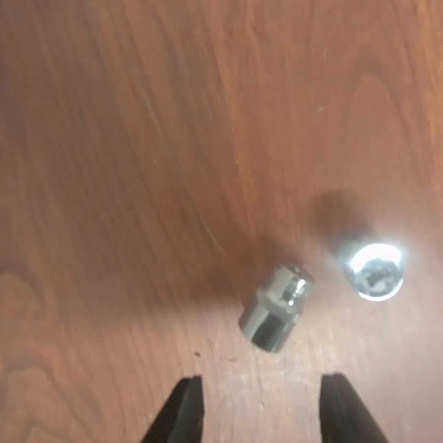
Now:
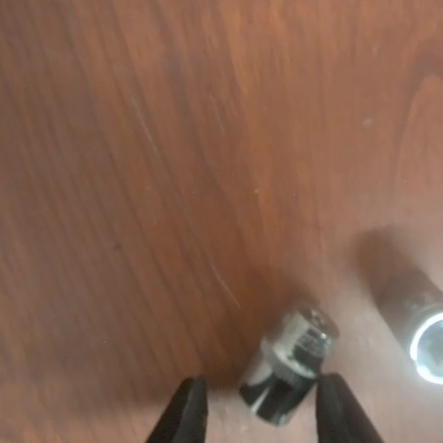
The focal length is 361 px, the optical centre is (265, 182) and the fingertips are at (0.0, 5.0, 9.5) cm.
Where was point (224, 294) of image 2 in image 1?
[212, 244]
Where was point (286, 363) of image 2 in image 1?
[277, 303]
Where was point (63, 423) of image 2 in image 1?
[83, 352]
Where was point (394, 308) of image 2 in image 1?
[346, 254]
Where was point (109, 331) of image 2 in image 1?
[122, 274]
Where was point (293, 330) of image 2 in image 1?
[282, 280]
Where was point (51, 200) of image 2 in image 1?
[80, 170]
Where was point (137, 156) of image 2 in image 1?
[146, 135]
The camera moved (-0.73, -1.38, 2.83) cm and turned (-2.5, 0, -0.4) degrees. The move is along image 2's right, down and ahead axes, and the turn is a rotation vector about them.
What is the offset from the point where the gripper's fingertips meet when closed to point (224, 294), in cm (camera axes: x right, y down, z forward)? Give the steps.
In image 1: (212, 244)
Lens distortion: small
Without the rotation = (212, 244) rotated by (2.5, 0, 0.4) degrees = (212, 228)
Disparity in y = 228 - 294 = -66 px
Pixels from centre = 228 - 182 = 46 px
Depth = (focal length * move down - pixels from centre * move ahead) / disparity = (361 * (-1.38) - 46 * 2.83) / (-66) = (-498.18 - 130.18) / (-66) = -628.36 / (-66) = 9.5 cm
Right of the camera ≈ -1.1 cm
Down from the camera ≈ 2.8 cm
From the fingertips = (right, down, depth) - fingertips = (-1.1, 2.8, 9.5) - (0.0, 5.0, 9.5) = (-1.1, -2.2, 0.0) cm
Between the fingers? no
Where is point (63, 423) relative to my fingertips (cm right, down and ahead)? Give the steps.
In image 1: (83, 352)
Lens distortion: small
Without the rotation = (83, 352) rotated by (2.5, 0, 0.4) degrees = (85, 332)
Disparity in y = 332 - 423 = -91 px
Pixels from centre = 332 - 182 = 150 px
Depth = (focal length * move down - pixels from centre * move ahead) / disparity = (361 * (-1.38) - 150 * 2.83) / (-91) = (-498.18 - 424.5) / (-91) = -922.68 / (-91) = 10.1 cm
Right of the camera ≈ -5.7 cm
Down from the camera ≈ 6.3 cm
From the fingertips = (right, down, depth) - fingertips = (-5.7, 6.3, 10.1) - (0.0, 5.0, 9.5) = (-5.7, 1.3, 0.6) cm
Between the fingers? no
